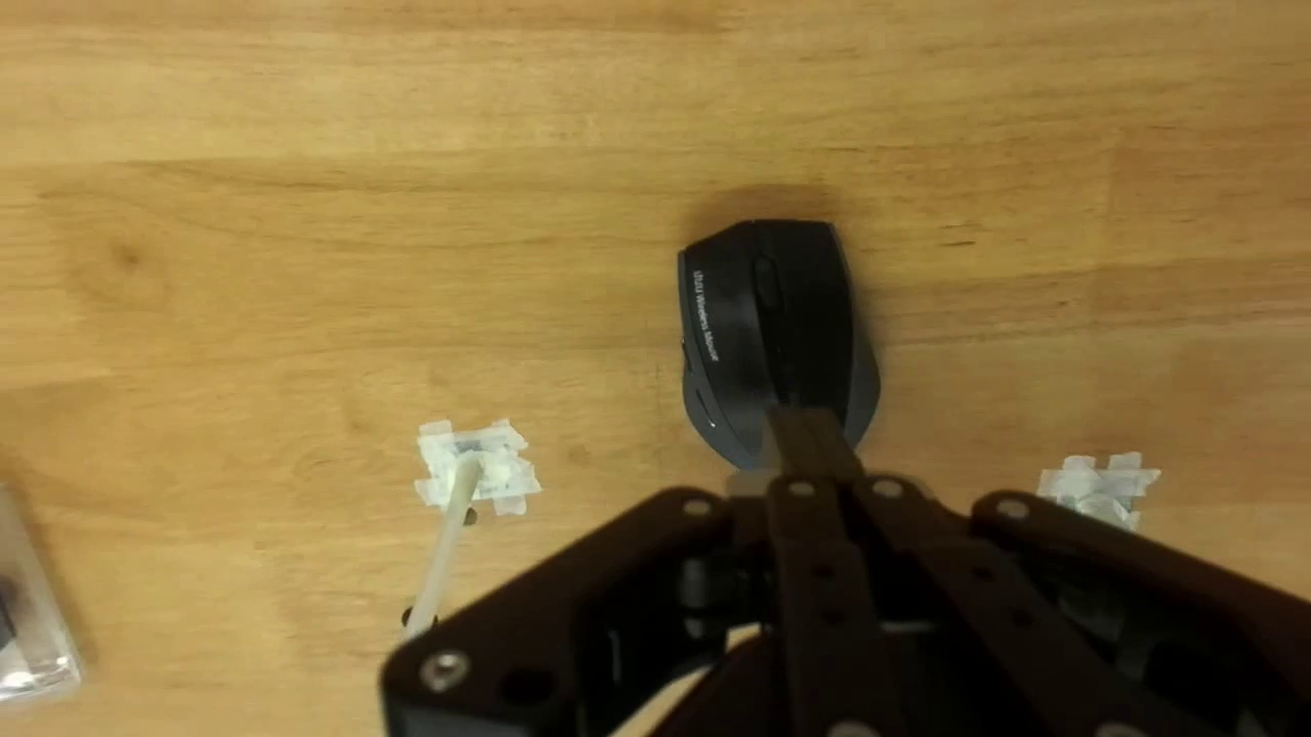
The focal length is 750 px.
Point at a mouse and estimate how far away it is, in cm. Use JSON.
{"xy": [728, 329], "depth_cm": 25.4}
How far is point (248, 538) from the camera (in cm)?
31.4
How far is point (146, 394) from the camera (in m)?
0.286
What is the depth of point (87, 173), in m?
0.252
